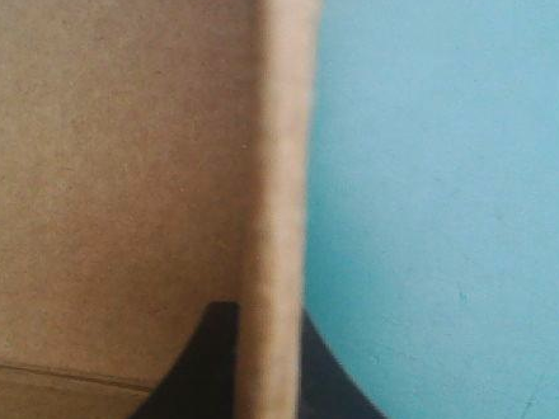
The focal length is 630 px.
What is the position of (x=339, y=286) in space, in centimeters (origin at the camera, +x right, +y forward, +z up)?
(2.7, 28.5, -3.4)

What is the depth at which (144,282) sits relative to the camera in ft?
0.505

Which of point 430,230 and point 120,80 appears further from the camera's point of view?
point 430,230

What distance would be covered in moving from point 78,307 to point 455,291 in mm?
181

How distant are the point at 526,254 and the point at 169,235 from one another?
189 millimetres

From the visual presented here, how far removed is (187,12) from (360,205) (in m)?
0.162

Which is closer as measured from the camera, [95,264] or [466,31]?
[95,264]

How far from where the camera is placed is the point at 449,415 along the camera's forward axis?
283 millimetres

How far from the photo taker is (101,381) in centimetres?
16.1

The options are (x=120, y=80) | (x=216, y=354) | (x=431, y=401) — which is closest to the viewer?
(x=216, y=354)

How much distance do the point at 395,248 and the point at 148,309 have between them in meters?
0.154

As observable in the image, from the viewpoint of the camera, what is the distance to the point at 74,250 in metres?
0.153

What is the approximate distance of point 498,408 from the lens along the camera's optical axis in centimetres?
28.2

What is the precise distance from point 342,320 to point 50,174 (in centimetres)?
16.9

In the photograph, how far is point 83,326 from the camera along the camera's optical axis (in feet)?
0.515

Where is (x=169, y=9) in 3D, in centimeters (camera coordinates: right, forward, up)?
(-2.5, 14.0, 4.5)

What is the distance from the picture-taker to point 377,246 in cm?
28.5

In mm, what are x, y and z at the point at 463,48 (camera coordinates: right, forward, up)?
(82, 285, 72)

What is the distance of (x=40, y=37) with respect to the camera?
143mm

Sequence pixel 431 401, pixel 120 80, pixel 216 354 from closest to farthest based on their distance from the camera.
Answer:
pixel 216 354
pixel 120 80
pixel 431 401

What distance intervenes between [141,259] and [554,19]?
0.226 m

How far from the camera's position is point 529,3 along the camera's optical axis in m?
0.285
